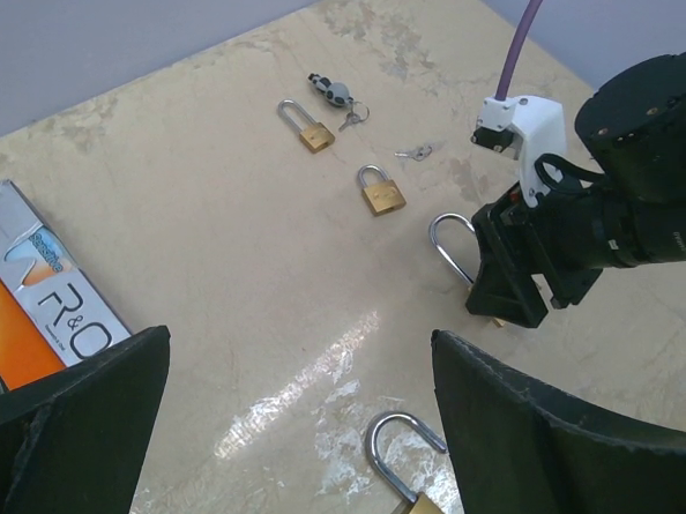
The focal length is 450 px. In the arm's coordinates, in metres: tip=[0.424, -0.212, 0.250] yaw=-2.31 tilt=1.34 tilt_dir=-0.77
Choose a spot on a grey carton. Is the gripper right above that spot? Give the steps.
Grey carton: at (45, 275)
Where the gripper would land: (269, 439)
Error right in the picture ≈ -0.174 m
Error up in the picture ≈ 0.105 m
Picture right, in the arm's axes = (cos(yaw), sin(yaw)) = (cos(-2.31), sin(-2.31)) = (-0.674, -0.739)
Picture up, in the arm's axes = (-sin(yaw), cos(yaw)) = (0.739, -0.674)
Move = error right · picture right + error up · picture up = -0.174 · (-0.674, -0.739) + 0.105 · (0.739, -0.674) = (0.195, 0.058) m
Goal = tip + move = (0.424, -0.212) + (0.195, 0.058) = (0.619, -0.154) m
Distance to move = √(0.195² + 0.058²) = 0.203 m
Lined up (within 0.02 m)? 0.203 ≥ 0.02, so no
